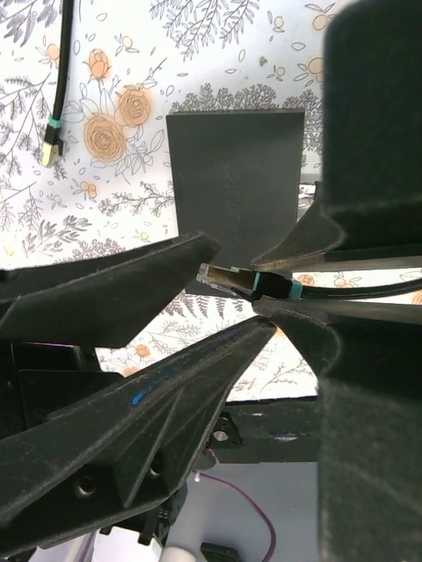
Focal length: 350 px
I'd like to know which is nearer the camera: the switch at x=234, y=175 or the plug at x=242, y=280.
The plug
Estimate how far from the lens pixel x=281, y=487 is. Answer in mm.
532 millimeters
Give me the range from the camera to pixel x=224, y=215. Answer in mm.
282 millimeters
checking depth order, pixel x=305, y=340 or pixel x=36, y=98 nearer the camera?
Pixel x=305, y=340
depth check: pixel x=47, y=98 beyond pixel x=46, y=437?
Yes
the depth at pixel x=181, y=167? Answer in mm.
269 millimeters
